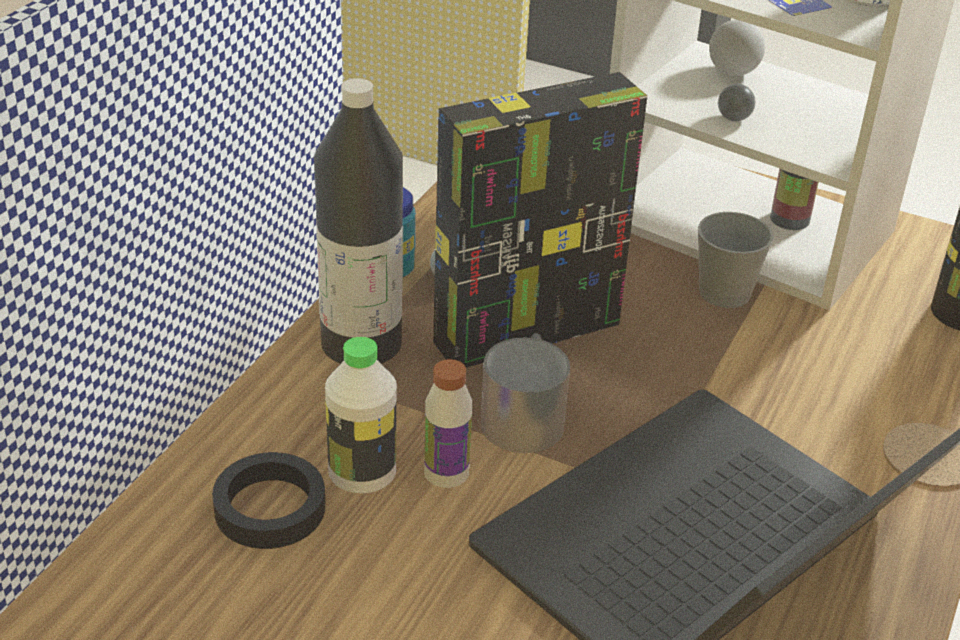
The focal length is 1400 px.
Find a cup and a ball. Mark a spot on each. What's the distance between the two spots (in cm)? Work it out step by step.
Cup: at (728, 268), depth: about 155.7 cm
Ball: at (737, 48), depth: about 165.0 cm
Offset in the image plane: about 26.4 cm
Depth offset = 165.0 - 155.7 = 9.3 cm
Straight-line distance = sqrt(offset in the image plane^2 + depth offset^2) = sqrt(26.4^2 + 9.3^2) = 28.0 cm
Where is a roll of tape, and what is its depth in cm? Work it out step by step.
Location: (269, 528)
Opposite edges: (213, 503), (324, 497)
Size in the image = sqrt((324 - 213)^2 + (503 - 497)^2) = 111 px
Physical size: about 10.1 cm
Distance = focal length * physical size / size in the image = 1400 * 10.1 / 111 = 127.4 cm
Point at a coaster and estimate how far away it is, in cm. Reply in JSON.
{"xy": [915, 445], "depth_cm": 141.9}
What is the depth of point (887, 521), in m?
1.337
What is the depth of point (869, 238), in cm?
164.0
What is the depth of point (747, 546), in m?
1.285
